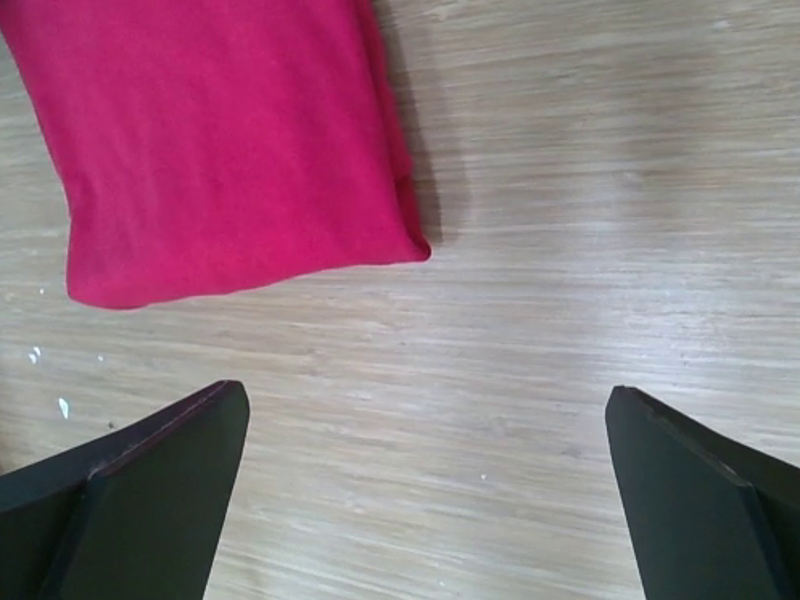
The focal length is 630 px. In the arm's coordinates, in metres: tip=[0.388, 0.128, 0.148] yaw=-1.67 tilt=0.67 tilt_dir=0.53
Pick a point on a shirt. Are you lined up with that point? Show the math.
Shirt: pixel (206, 111)
Going straight down, the gripper lands at: (563, 268)
Error right in the picture: about -0.162 m
Error up in the picture: about 0.060 m
Picture right, in the arm's axes = (cos(yaw), sin(yaw)) = (cos(-1.67), sin(-1.67)) = (-0.099, -0.995)
Picture up, in the arm's axes = (-sin(yaw), cos(yaw)) = (0.995, -0.099)
Move = error right * picture right + error up * picture up = -0.162 * (-0.099, -0.995) + 0.060 * (0.995, -0.099) = (0.076, 0.155) m
Target = tip + move = (0.388, 0.128) + (0.076, 0.155) = (0.464, 0.283) m
Length of the move = sqrt(0.076^2 + 0.155^2) = 0.173 m
Lined up (within 0.02 m)? 0.173 >= 0.02, so no
